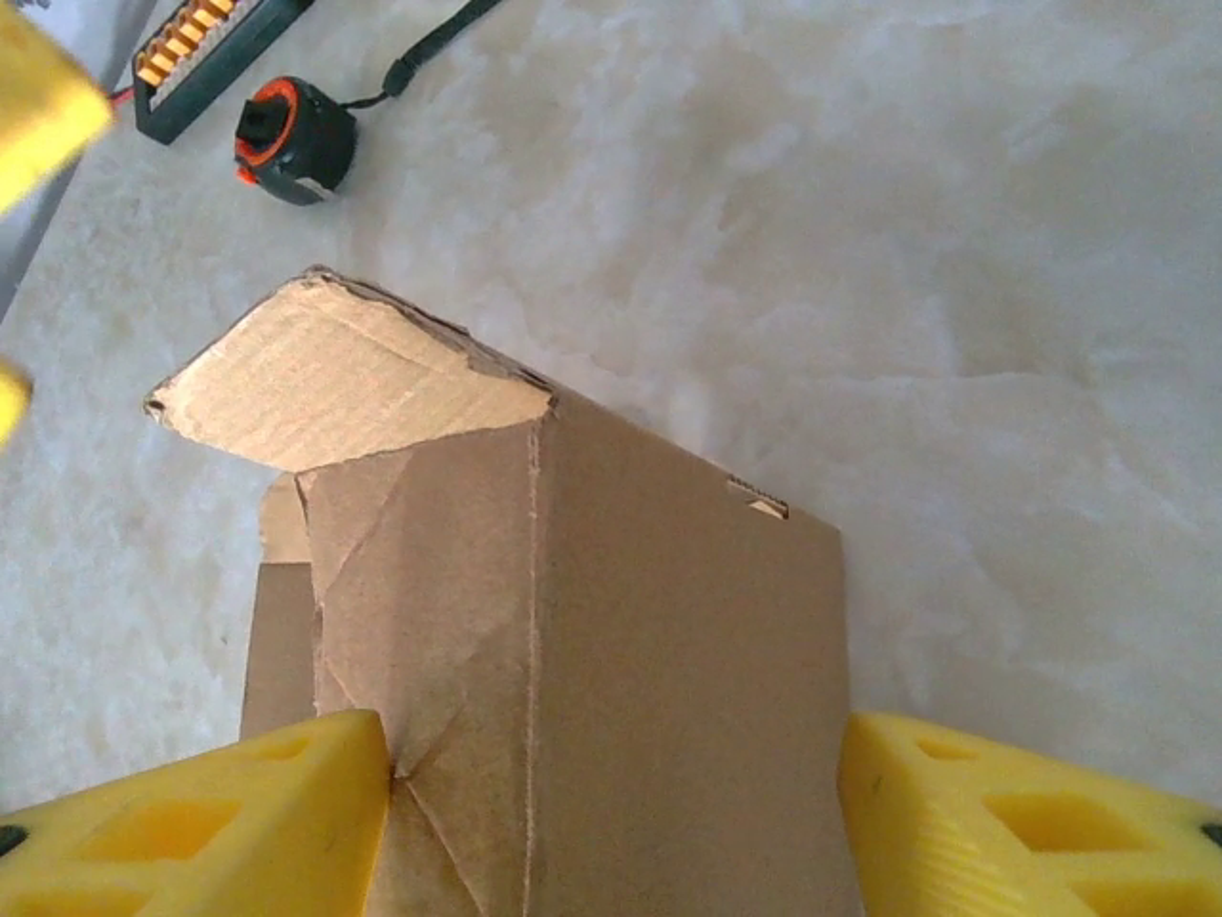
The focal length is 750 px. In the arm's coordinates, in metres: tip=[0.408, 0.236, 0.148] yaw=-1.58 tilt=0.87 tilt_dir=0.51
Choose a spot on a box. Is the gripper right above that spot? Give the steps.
Box: at (587, 629)
Where the gripper would land: (616, 750)
Error right in the image ≈ -0.001 m
Error up in the image ≈ 0.015 m
Image right, in the arm's axes = (cos(yaw), sin(yaw)) = (cos(-1.58), sin(-1.58)) = (-0.009, -1.000)
Image up, in the arm's axes = (-sin(yaw), cos(yaw)) = (1.000, -0.009)
Move = error right × image right + error up × image up = -0.001 × (-0.009, -1.000) + 0.015 × (1.000, -0.009) = (0.015, 0.001) m
New position = tip + move = (0.408, 0.236) + (0.015, 0.001) = (0.423, 0.237) m
Length of the move = √(0.015² + 0.001²) = 0.015 m
Lined up (within 0.02 m)? 0.015 < 0.02, so yes
